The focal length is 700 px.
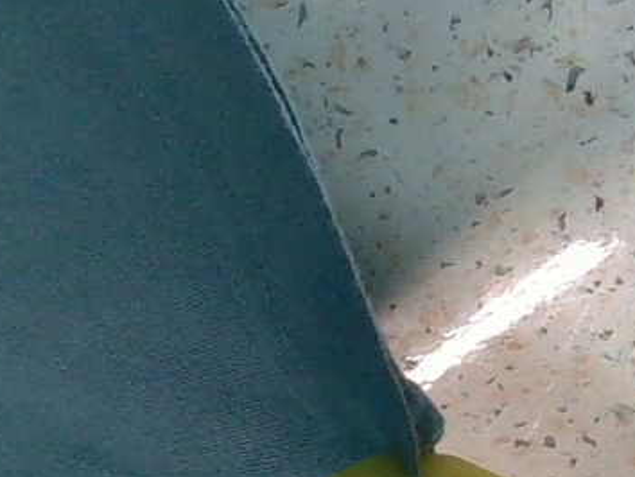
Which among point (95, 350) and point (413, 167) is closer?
point (413, 167)

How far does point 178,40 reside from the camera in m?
0.116

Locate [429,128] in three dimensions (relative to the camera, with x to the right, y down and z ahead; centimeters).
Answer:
(1.9, -1.9, 11.7)

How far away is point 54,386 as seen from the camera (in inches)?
5.74

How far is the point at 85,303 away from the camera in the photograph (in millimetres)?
138

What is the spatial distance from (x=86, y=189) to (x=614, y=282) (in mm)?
95

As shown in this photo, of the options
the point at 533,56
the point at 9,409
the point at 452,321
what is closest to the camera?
the point at 533,56

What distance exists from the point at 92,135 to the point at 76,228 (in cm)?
1.8

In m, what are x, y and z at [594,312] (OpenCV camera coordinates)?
(0.050, 0.014, 0.123)

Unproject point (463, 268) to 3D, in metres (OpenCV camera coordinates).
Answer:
(0.027, 0.005, 0.125)

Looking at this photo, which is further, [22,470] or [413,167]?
[22,470]

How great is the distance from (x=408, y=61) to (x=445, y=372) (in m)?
0.059

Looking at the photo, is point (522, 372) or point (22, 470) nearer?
point (522, 372)

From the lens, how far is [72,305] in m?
0.138

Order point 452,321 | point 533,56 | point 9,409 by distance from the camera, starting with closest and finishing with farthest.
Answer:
point 533,56 → point 452,321 → point 9,409

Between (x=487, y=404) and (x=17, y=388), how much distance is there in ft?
0.307

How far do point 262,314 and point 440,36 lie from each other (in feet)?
0.189

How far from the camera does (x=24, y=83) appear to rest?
12.4cm

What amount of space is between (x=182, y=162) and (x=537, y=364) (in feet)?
0.244

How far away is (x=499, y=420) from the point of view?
0.136 m

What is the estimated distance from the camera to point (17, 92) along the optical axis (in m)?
0.125

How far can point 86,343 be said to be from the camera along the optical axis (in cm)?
14.1

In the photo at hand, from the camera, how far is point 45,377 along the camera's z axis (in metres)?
0.145
